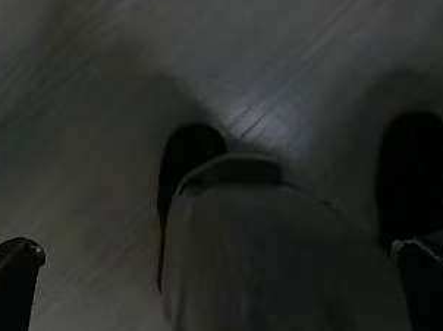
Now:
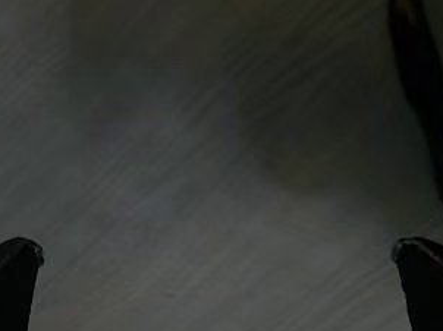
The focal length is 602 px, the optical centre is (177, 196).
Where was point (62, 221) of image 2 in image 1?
out of view
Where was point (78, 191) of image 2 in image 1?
out of view
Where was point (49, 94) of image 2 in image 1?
out of view
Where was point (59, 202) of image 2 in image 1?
out of view
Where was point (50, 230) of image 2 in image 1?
out of view
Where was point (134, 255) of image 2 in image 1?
out of view
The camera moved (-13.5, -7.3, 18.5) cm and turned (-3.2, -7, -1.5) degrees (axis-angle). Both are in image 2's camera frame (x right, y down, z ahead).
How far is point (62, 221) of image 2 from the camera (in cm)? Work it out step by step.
In image 1: out of view, so can't triangulate
Depth ~ 49.4 cm
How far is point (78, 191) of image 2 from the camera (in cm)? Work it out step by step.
In image 1: out of view, so can't triangulate
Depth ~ 48.2 cm
